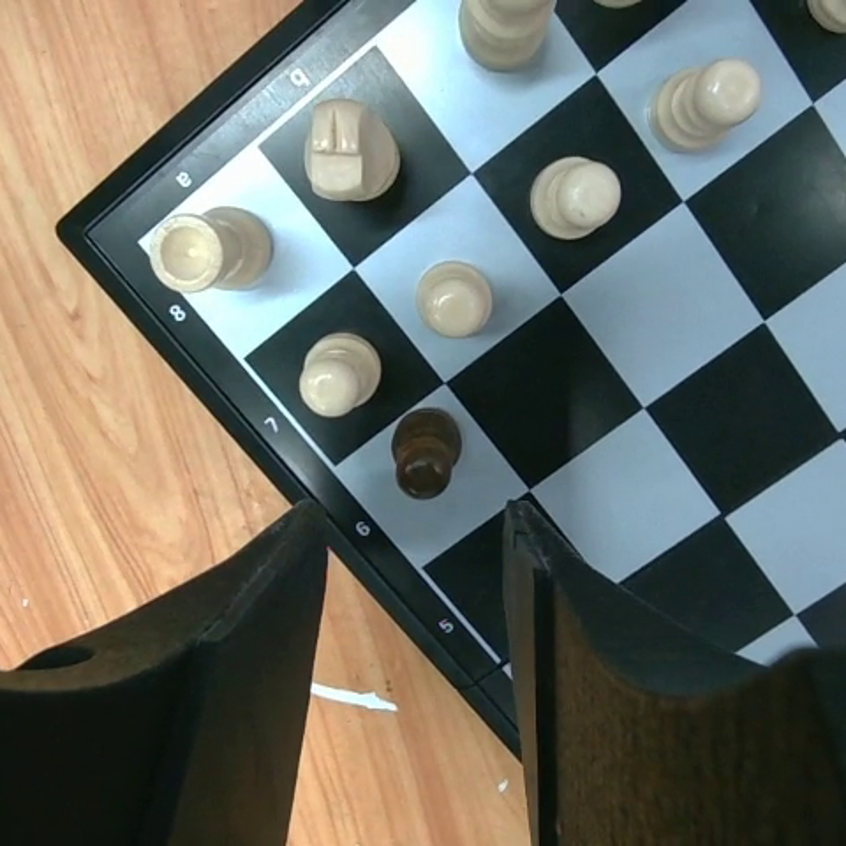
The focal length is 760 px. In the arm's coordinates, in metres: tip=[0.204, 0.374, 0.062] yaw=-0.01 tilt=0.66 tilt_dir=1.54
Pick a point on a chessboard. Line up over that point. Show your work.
Chessboard: at (827, 388)
Going straight down, the gripper lands at: (416, 482)
Gap right in the image ≈ 0.091 m
Gap up in the image ≈ 0.022 m
Image right, in the arm's axes = (cos(yaw), sin(yaw)) = (cos(-0.01), sin(-0.01)) = (1.000, -0.010)
Image up, in the arm's axes = (-sin(yaw), cos(yaw)) = (0.010, 1.000)
Move = gap right * image right + gap up * image up = 0.091 * (1.000, -0.010) + 0.022 * (0.010, 1.000) = (0.091, 0.021) m
Goal = tip + move = (0.204, 0.374) + (0.091, 0.021) = (0.295, 0.395) m
Length of the move = sqrt(0.091^2 + 0.021^2) = 0.093 m
Lined up before the move (within 0.02 m)? 0.093 >= 0.02, so no
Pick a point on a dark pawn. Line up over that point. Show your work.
Dark pawn: at (427, 436)
Going straight down, the gripper lands at: (416, 482)
Gap right in the image ≈ 0.003 m
Gap up in the image ≈ 0.014 m
Image right, in the arm's axes = (cos(yaw), sin(yaw)) = (cos(-0.01), sin(-0.01)) = (1.000, -0.010)
Image up, in the arm's axes = (-sin(yaw), cos(yaw)) = (0.010, 1.000)
Move = gap right * image right + gap up * image up = 0.003 * (1.000, -0.010) + 0.014 * (0.010, 1.000) = (0.003, 0.014) m
Goal = tip + move = (0.204, 0.374) + (0.003, 0.014) = (0.207, 0.388) m
Length of the move = sqrt(0.003^2 + 0.014^2) = 0.014 m
Lined up before the move (within 0.02 m)? 0.014 < 0.02, so yes
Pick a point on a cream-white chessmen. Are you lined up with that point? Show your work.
Cream-white chessmen: at (210, 247)
Going straight down, the gripper lands at: (416, 482)
Gap right in the image ≈ -0.036 m
Gap up in the image ≈ 0.051 m
Image right, in the arm's axes = (cos(yaw), sin(yaw)) = (cos(-0.01), sin(-0.01)) = (1.000, -0.010)
Image up, in the arm's axes = (-sin(yaw), cos(yaw)) = (0.010, 1.000)
Move = gap right * image right + gap up * image up = -0.036 * (1.000, -0.010) + 0.051 * (0.010, 1.000) = (-0.035, 0.051) m
Goal = tip + move = (0.204, 0.374) + (-0.035, 0.051) = (0.169, 0.425) m
Length of the move = sqrt((-0.035)^2 + 0.051^2) = 0.062 m
Lined up (within 0.02 m)? 0.062 >= 0.02, so no
